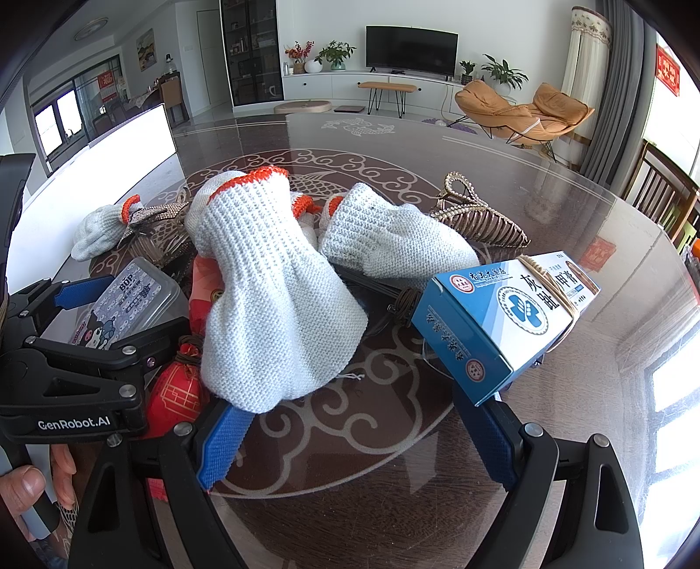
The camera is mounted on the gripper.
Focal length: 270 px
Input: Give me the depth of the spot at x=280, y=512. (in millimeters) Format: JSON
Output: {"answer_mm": 84}
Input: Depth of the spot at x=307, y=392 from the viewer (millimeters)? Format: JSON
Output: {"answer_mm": 97}
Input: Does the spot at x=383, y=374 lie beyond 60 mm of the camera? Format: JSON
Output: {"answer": true}
